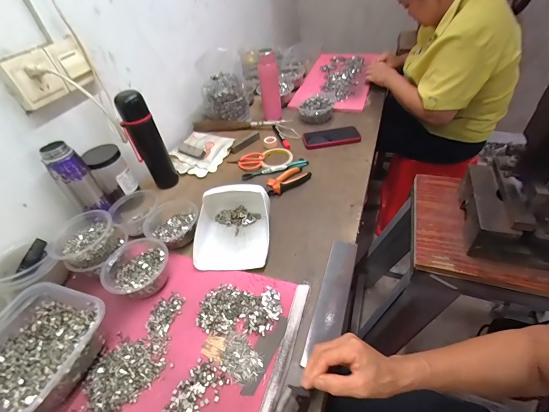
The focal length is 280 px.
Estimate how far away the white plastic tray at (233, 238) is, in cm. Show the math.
Edges: (231, 184), (231, 270)
Real size across the view ≈ 18.0 cm
Apparent size = 270 - 184 = 86 px
Depth = focal length · real size / apparent size = 280 · 18.0 / 86 = 58.6 cm
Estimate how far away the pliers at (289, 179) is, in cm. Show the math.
Edges: (267, 192), (310, 172)
Real size across the view ≈ 12.2 cm
Apparent size = √((310 - 267)² + (192 - 172)²) = 47 px
Depth = focal length · real size / apparent size = 280 · 12.2 / 47 = 72.7 cm
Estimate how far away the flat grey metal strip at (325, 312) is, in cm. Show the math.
Edges: (339, 241), (305, 366)
Real size across the view ≈ 22.7 cm
Apparent size = √((339 - 305)² + (366 - 241)²) = 130 px
Depth = focal length · real size / apparent size = 280 · 22.7 / 130 = 48.9 cm
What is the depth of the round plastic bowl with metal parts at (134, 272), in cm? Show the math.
Edges: (101, 268), (168, 268)
Real size across the view ≈ 12.8 cm
Apparent size = 168 - 101 = 67 px
Depth = focal length · real size / apparent size = 280 · 12.8 / 67 = 53.5 cm
